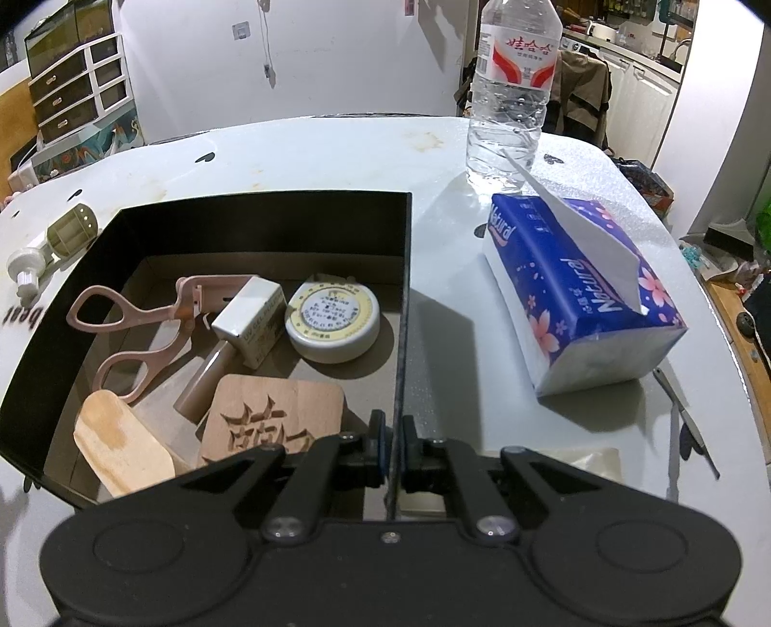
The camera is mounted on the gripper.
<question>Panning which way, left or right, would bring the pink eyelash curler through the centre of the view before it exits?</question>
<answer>Left.</answer>
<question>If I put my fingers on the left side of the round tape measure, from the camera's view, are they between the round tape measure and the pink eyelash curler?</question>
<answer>Yes.</answer>
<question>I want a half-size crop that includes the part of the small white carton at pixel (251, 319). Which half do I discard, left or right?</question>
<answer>Right.</answer>
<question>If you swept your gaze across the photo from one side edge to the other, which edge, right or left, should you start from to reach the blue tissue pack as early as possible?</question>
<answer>Right.</answer>
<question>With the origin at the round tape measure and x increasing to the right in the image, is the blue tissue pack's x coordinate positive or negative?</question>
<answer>Positive.</answer>
